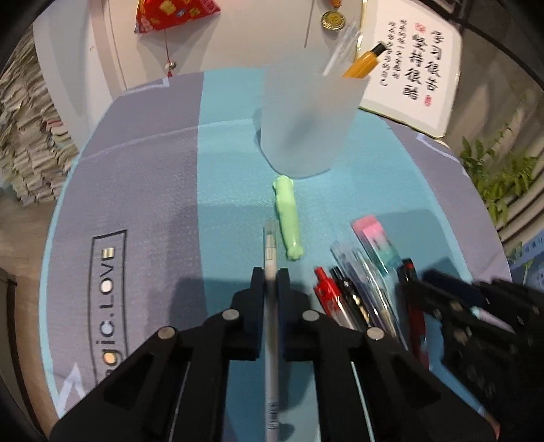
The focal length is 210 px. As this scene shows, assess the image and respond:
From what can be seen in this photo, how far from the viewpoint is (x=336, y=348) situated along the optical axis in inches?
2.32

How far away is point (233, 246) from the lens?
5.57 inches

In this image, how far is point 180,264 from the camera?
0.429 ft

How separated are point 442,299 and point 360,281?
61 millimetres

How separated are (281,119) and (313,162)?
0.151 ft

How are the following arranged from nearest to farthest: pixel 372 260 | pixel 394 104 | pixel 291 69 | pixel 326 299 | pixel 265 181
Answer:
pixel 291 69 < pixel 326 299 < pixel 372 260 < pixel 265 181 < pixel 394 104

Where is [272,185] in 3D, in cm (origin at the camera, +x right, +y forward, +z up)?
(-0.1, 17.0, 3.0)

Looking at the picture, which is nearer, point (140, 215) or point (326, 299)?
point (326, 299)

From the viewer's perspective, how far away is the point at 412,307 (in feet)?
0.392

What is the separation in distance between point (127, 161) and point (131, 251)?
0.104 meters

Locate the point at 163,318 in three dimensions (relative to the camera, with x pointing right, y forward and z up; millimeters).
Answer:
(-71, 111, -62)

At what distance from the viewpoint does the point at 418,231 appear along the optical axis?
0.163 m

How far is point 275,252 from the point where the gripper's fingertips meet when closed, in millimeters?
15

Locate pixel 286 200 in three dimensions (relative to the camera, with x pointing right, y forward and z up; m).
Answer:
(0.009, 0.151, 0.016)

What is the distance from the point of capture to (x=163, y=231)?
14.0cm

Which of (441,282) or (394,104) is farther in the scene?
(394,104)

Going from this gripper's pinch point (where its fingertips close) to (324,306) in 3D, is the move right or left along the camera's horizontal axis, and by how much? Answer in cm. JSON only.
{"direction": "right", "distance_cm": 3.3}

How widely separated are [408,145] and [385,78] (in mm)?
109

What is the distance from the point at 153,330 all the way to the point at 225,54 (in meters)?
0.597

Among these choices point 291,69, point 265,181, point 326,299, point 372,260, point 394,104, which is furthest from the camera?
point 394,104

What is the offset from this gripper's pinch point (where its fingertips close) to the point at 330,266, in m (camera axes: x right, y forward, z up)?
(0.040, 0.010, 0.004)

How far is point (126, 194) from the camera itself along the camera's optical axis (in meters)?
0.152

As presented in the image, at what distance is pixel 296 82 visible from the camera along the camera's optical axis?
0.337 ft

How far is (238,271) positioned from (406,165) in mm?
222

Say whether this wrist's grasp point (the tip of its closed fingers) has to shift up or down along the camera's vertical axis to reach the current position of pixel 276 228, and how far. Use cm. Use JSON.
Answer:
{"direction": "up", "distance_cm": 3.0}

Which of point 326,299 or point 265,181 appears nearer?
point 326,299

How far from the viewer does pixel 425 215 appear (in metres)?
0.174
